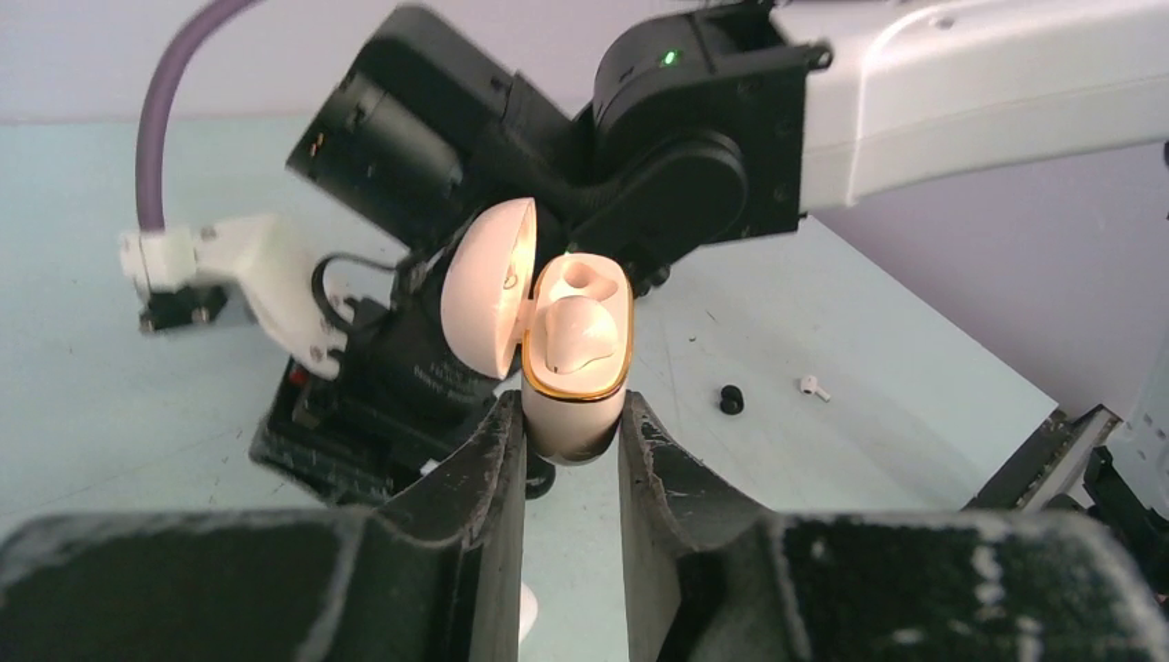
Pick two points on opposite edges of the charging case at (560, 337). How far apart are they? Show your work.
True size ≈ 4.9 cm
Edges: (467, 227), (620, 408)
Size in pixels = √((620 - 467)² + (408 - 227)²) = 237 px
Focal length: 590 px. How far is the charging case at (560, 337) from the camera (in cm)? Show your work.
Depth = focal length × true size / size in pixels = 590 × 4.9 / 237 = 12.2 cm
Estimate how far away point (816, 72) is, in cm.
17.2
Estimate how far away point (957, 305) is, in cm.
74.9
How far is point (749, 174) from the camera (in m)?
0.18
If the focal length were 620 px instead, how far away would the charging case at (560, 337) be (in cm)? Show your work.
Depth = focal length × true size / size in pixels = 620 × 4.9 / 237 = 12.8 cm
